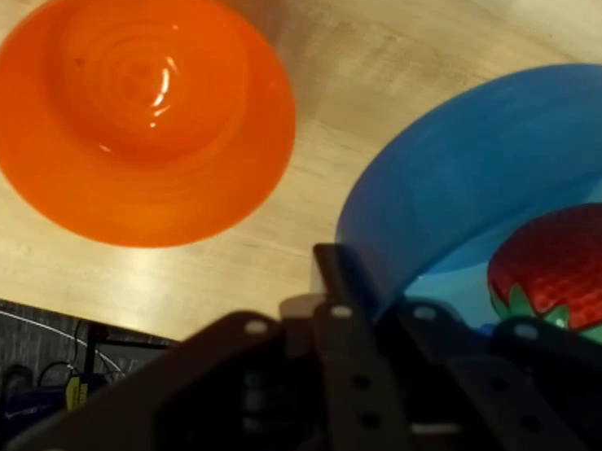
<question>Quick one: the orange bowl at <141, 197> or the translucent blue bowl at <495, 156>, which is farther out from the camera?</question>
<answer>The orange bowl</answer>
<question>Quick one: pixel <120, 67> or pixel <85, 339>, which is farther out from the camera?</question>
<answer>Pixel <85, 339></answer>
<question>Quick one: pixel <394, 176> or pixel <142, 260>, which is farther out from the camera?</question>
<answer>Pixel <142, 260></answer>
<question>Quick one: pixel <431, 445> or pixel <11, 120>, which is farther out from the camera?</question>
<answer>Pixel <11, 120></answer>
